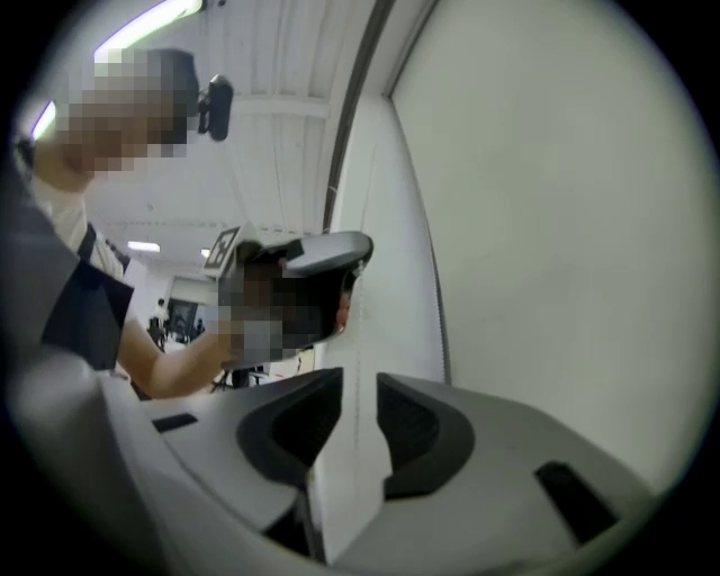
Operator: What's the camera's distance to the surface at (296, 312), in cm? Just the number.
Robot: 17.3
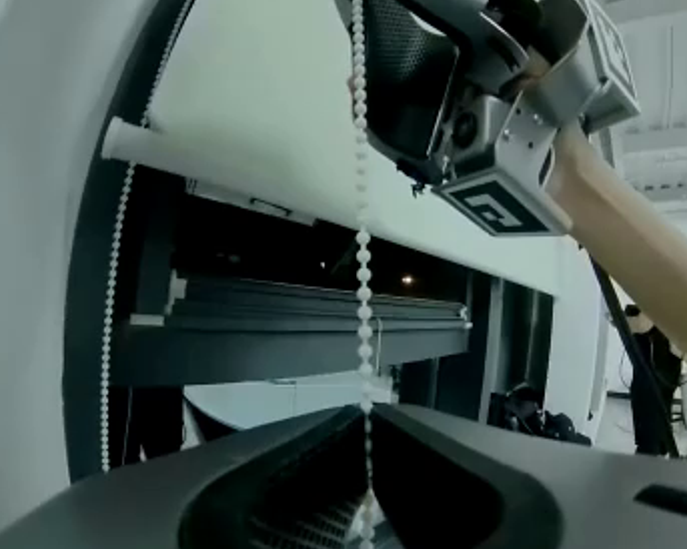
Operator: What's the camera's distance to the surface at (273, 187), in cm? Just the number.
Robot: 22.0
